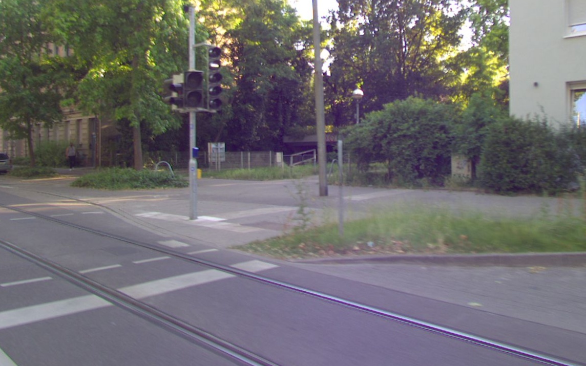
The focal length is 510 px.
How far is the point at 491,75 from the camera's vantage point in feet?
137

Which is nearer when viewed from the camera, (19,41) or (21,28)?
(21,28)

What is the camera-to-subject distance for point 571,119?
13.2m

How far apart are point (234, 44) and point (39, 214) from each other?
2526 centimetres

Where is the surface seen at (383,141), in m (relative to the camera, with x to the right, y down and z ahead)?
(3.26, -1.44, 17.96)

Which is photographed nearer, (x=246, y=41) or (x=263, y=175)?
(x=263, y=175)

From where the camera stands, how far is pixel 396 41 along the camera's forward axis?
34.9 m

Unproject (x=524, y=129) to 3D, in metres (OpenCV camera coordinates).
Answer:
(6.48, -1.44, 13.78)

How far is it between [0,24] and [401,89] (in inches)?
920

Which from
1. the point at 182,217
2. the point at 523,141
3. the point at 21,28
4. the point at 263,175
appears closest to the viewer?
the point at 182,217

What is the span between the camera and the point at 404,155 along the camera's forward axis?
1726cm

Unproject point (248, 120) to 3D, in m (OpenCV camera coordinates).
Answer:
(-3.23, -4.46, 37.52)

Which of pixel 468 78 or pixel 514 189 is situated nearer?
pixel 514 189

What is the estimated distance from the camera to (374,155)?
1902 centimetres

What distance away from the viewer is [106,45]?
21841 mm

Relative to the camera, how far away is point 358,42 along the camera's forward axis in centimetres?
3475

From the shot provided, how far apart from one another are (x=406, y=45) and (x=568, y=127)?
940 inches

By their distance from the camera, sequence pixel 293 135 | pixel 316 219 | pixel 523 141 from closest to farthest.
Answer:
pixel 316 219 → pixel 523 141 → pixel 293 135

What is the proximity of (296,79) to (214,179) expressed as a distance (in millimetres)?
13160

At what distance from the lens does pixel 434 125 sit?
17.3 metres

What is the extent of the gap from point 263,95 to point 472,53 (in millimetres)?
19147

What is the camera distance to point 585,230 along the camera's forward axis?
6828mm

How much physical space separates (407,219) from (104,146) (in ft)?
110
